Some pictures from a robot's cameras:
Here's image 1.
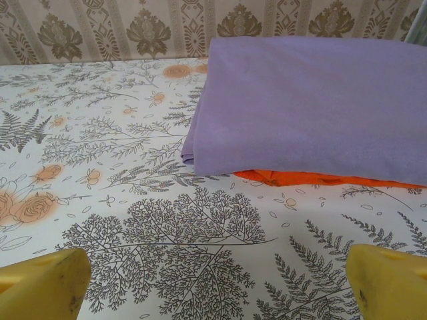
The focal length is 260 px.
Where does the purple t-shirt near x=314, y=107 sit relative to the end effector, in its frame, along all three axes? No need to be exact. Right: 9cm, up: 2cm, forward: 15cm
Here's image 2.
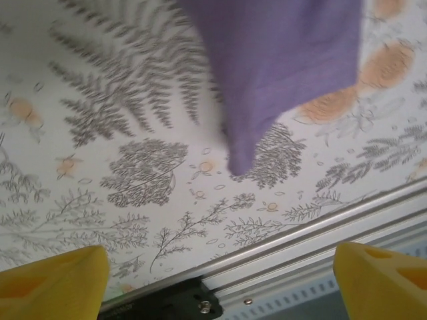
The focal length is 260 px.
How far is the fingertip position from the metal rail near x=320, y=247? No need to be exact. 20cm
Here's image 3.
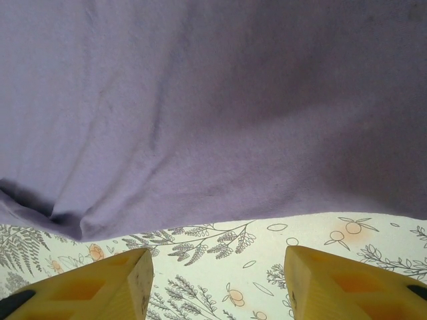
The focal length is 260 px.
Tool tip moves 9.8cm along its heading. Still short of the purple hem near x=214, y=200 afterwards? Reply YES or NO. NO
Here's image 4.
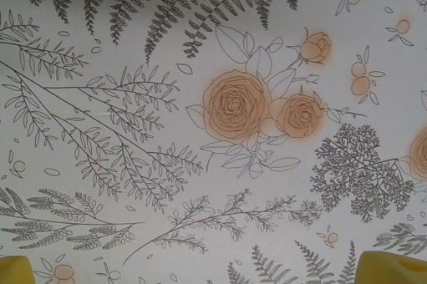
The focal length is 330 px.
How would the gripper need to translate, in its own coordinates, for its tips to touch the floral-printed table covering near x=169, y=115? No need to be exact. Left: 1cm, up: 1cm, forward: 10cm
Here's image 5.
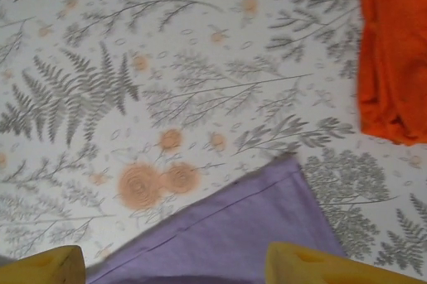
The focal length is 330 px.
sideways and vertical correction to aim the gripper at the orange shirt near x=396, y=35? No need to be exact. Right: 19cm, up: 3cm
